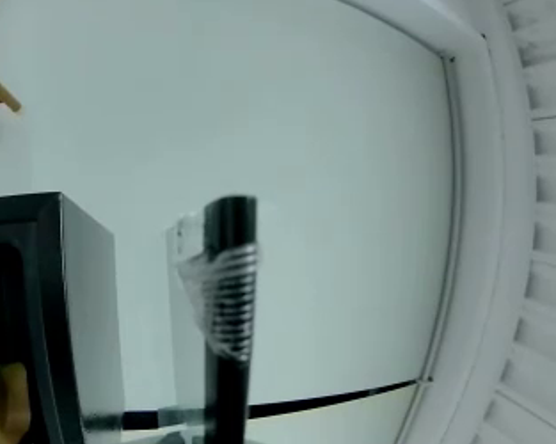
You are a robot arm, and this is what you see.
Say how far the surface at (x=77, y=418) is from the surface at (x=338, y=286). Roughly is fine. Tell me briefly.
Somewhere around 1.05 m.
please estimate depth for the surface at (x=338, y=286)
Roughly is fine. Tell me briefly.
Estimated at 1.09 m.
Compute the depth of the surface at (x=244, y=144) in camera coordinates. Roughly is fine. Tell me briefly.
About 0.92 m from the camera.
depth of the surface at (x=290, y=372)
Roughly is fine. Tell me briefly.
1.00 m from the camera.
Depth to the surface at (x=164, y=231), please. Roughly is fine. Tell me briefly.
About 0.80 m from the camera.
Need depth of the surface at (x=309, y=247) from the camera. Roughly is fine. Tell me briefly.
Depth: 1.03 m.
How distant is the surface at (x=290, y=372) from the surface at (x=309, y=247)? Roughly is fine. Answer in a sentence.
That's roughly 0.51 m.
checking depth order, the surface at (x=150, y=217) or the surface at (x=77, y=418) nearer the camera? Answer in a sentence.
The surface at (x=77, y=418) is in front.
